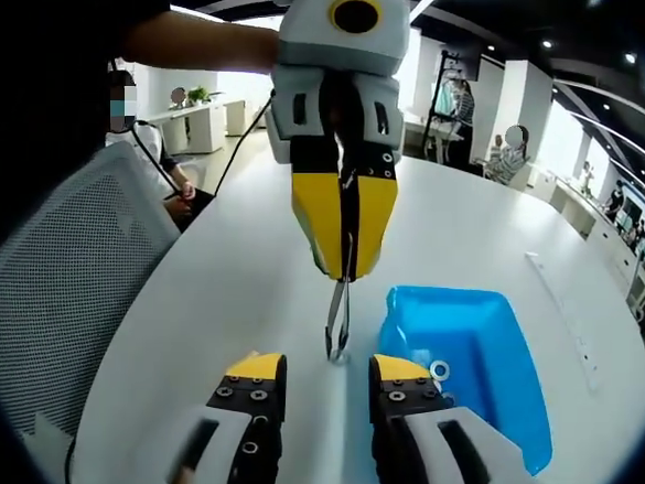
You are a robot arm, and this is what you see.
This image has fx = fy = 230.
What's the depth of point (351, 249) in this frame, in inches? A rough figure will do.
4 in
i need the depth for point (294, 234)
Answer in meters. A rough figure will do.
0.30 m
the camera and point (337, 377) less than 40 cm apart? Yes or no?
yes
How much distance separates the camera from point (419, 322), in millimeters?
181 mm
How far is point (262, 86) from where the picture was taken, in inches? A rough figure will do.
136 in
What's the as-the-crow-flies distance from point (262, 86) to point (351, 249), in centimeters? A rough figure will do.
453 cm
